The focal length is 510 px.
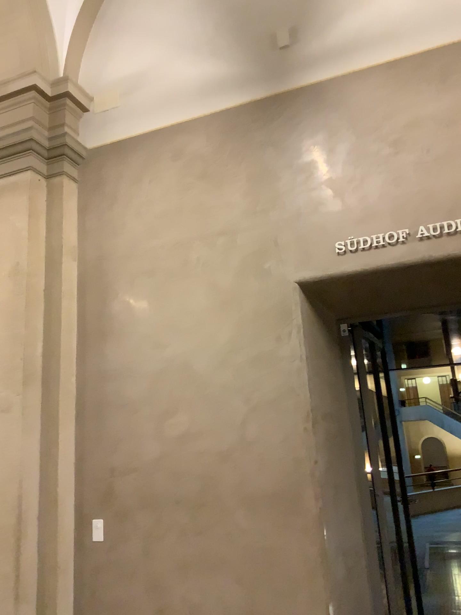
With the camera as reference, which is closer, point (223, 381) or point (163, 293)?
point (223, 381)

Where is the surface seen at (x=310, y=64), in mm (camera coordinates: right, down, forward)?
(603, -1772, 3836)

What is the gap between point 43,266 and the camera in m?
4.00

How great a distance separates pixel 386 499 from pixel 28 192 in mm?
3940

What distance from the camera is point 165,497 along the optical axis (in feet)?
11.5

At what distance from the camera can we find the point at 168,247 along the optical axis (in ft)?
12.9

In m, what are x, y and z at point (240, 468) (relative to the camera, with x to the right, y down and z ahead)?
(0.07, 1.10, 3.37)

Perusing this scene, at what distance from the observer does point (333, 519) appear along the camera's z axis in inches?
130

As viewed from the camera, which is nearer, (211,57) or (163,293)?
(163,293)

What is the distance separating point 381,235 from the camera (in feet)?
11.0

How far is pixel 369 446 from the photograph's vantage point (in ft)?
14.1

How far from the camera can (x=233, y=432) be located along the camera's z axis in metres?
3.44

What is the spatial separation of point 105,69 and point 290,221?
92.0 inches

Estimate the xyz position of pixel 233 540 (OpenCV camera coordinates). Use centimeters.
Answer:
(2, 154, 328)

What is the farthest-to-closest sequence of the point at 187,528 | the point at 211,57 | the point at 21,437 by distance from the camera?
the point at 211,57 > the point at 21,437 > the point at 187,528

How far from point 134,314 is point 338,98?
219 centimetres

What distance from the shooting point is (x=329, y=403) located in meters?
3.55

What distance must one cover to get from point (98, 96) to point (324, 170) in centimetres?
224

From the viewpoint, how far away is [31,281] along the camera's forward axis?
3.94 metres

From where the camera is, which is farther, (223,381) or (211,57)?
(211,57)

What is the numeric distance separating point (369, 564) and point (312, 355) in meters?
1.59

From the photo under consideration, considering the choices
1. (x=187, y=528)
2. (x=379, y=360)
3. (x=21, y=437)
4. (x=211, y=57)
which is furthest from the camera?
(x=379, y=360)

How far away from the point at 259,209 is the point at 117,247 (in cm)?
120
